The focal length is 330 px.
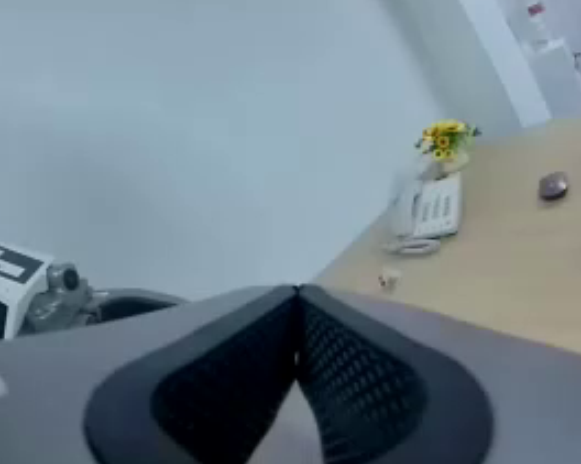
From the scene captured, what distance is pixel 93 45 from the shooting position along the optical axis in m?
0.654

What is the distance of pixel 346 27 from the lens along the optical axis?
41.49 inches

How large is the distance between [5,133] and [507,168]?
1.243 m

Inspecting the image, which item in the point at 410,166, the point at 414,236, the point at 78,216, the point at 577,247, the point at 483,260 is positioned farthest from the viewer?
the point at 410,166

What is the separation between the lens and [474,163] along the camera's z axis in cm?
97.6

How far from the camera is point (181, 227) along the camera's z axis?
2.569 feet

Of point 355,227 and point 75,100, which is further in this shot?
point 355,227

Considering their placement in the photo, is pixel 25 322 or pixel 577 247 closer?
pixel 25 322

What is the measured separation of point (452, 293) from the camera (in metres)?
0.568

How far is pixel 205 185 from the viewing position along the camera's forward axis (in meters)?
0.812

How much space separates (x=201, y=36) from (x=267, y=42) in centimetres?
21.1

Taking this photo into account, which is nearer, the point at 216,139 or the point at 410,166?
the point at 216,139

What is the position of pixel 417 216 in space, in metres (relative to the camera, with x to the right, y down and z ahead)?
(0.316, -0.029, 0.812)

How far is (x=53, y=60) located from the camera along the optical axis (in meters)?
0.612

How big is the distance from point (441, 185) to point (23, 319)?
2.852 ft

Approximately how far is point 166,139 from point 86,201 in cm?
23.3

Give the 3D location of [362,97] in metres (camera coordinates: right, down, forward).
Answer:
(0.253, -0.460, 1.075)

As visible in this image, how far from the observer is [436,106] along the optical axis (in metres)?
1.297

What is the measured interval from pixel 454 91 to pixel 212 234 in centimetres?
122.9

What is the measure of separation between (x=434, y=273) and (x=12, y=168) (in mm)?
898

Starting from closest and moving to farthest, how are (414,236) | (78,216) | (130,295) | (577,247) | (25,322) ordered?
(25,322)
(130,295)
(577,247)
(78,216)
(414,236)

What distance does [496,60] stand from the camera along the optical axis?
45.68 inches

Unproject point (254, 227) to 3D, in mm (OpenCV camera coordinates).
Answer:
(-94, -10, 874)
